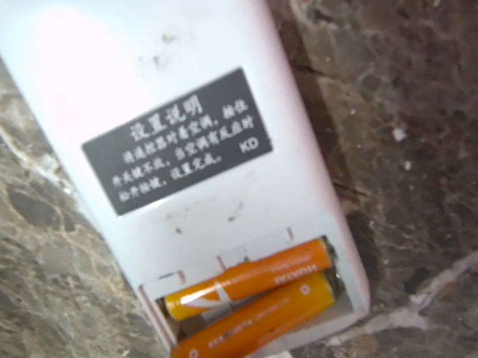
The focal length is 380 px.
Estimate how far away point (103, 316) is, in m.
0.118
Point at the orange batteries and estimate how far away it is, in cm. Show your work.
Position in the image: (249, 282)
Edges: (166, 308), (329, 250)
Apparent size = √((329 − 166)² + (308 − 250)²) = 173 px
Physical size ≈ 4.1 cm
Depth = focal length × physical size ÷ apparent size = 380 × 4.1 ÷ 173 = 9.0 cm
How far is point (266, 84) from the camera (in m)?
0.075
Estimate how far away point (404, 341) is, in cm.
11.6
